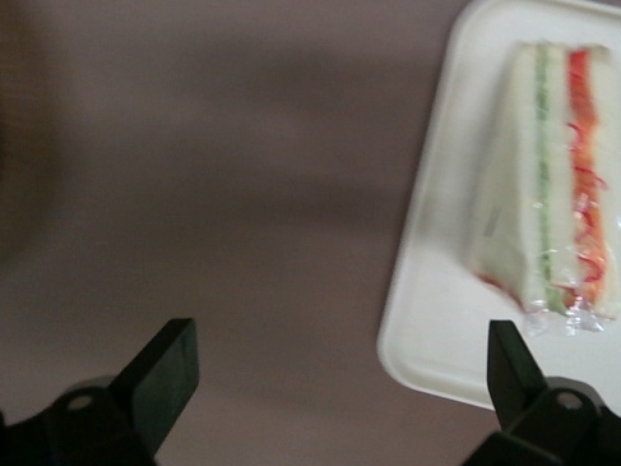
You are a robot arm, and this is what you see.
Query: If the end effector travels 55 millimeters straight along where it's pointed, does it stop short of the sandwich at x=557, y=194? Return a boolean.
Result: true
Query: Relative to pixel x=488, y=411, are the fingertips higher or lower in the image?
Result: The fingertips are higher in the image.
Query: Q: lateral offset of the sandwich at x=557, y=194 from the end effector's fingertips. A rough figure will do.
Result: Lining my fingers up with the sandwich at x=557, y=194 takes a sideways move of 9 centimeters right.
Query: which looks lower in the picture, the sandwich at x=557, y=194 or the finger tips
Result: The finger tips are lower in the picture.
